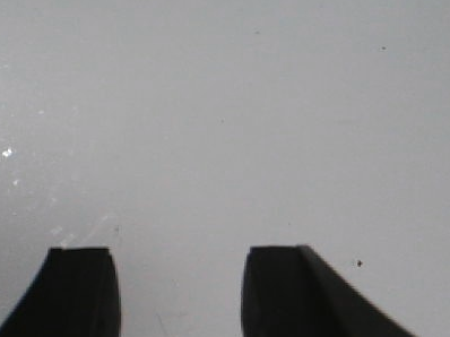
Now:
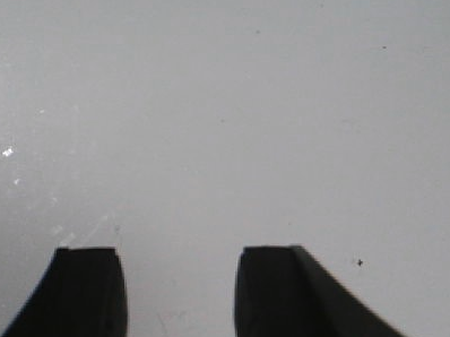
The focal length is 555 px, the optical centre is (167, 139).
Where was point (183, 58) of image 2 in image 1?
[183, 58]
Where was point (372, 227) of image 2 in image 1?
[372, 228]
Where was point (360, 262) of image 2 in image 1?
[359, 263]
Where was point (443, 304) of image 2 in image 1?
[444, 305]
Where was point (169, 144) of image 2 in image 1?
[168, 144]
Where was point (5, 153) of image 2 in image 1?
[4, 153]
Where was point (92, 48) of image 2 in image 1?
[91, 48]
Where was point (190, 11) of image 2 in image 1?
[189, 12]
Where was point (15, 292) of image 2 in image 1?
[14, 293]
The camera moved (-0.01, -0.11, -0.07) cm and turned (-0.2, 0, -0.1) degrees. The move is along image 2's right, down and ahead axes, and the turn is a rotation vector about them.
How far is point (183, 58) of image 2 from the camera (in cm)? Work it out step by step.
Same point in image 1: (183, 58)
Lens distortion: small
With the camera's turn undone = (183, 58) rotated by (0.2, 0, 0.1) degrees = (183, 56)
Parallax in y = 56 - 58 = -2 px, too small to triangulate
Depth by eye ≈ 40.1 cm
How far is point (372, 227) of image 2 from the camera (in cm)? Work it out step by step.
Same point in image 1: (372, 228)
Lens distortion: small
With the camera's turn undone = (372, 228) rotated by (0.2, 0, 0.1) degrees = (372, 226)
Parallax in y = 226 - 227 = -1 px, too small to triangulate
Depth by eye ≈ 35.7 cm
